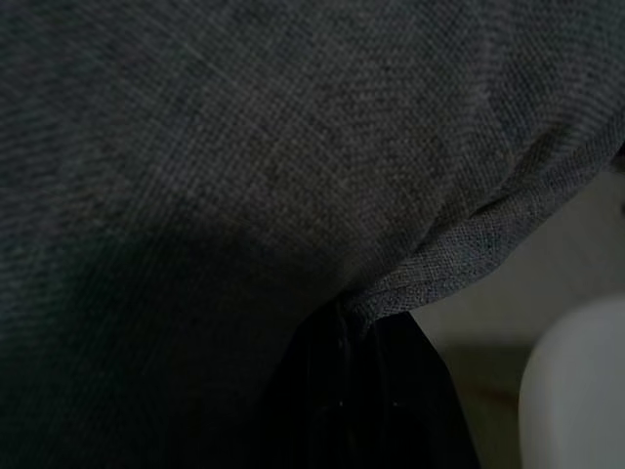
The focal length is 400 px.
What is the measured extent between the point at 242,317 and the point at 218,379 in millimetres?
12

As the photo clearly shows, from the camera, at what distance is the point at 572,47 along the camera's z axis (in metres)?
0.06

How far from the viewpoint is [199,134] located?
0.05 meters

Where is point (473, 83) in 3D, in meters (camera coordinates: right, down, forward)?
(0.024, -0.021, 0.059)

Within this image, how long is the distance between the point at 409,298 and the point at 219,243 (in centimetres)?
4.2

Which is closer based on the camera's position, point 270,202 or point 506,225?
point 270,202

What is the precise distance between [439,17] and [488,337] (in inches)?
32.98

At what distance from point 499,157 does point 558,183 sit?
2.5 cm

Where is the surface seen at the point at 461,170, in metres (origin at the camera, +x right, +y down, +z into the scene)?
(0.024, -0.009, 0.064)

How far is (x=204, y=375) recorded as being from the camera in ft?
0.20

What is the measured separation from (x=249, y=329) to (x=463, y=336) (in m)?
0.81

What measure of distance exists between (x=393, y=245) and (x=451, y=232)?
0.02 metres

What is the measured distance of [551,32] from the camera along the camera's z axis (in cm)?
6.0

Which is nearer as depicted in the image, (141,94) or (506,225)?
(141,94)

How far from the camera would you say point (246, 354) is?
0.210ft

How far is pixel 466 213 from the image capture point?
0.08 m

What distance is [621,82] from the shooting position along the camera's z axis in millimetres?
65

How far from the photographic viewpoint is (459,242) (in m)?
0.09

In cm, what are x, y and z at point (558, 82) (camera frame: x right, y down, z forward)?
(3.9, -2.3, 6.3)

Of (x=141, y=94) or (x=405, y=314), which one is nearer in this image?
(x=141, y=94)

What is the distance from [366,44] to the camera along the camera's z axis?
5.5 cm
